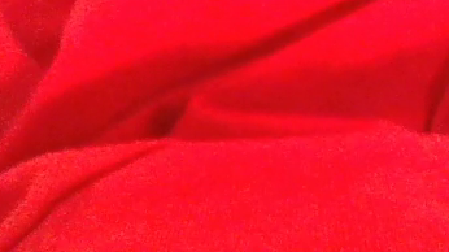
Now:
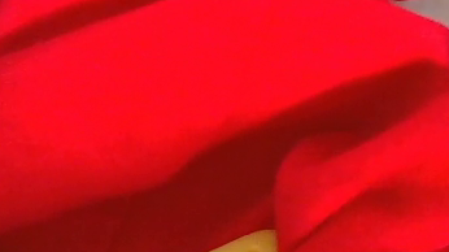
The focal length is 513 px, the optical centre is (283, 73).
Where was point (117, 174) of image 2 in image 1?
out of view
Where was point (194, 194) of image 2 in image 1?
out of view
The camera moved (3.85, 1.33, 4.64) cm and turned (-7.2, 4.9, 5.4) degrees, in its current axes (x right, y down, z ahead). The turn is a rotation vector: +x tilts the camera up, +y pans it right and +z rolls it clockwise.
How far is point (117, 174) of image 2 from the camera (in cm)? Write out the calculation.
In image 1: out of view, so can't triangulate
Depth ≈ 9.8 cm
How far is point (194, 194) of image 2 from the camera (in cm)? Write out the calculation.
In image 1: out of view, so can't triangulate
Depth ≈ 10.5 cm
